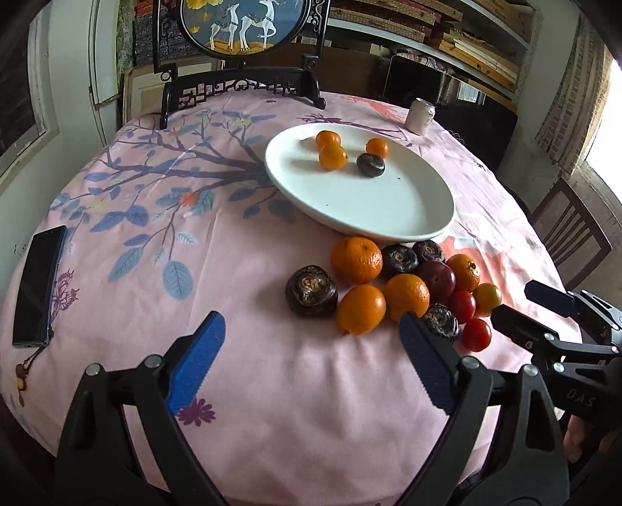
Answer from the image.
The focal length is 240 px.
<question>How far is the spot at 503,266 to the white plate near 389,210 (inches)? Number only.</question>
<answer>7.3</answer>
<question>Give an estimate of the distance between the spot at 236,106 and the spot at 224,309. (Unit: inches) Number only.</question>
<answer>18.3</answer>
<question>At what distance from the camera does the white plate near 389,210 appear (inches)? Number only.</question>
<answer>11.0</answer>
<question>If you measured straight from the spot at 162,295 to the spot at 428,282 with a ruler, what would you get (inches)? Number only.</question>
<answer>9.0</answer>
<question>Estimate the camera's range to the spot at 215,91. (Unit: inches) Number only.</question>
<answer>17.2</answer>
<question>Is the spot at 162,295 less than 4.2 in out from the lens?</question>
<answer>No</answer>
